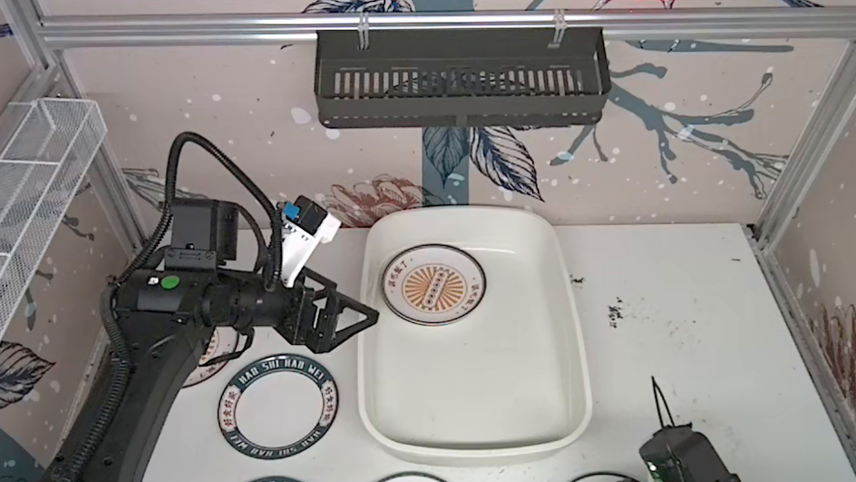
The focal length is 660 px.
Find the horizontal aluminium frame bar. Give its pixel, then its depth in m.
(63, 29), 0.935 m
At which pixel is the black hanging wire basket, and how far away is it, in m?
(366, 79), 0.956 m
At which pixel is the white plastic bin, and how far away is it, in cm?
(471, 329), 108.7 cm
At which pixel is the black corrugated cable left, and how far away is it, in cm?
(92, 422), 47.6 cm
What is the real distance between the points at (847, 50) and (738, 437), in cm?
59.9
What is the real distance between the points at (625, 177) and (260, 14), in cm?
68.3
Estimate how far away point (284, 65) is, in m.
1.02
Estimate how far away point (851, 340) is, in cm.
103.1
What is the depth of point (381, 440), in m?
0.88
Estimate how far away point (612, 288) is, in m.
1.16
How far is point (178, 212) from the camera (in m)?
0.63
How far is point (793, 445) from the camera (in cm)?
96.0
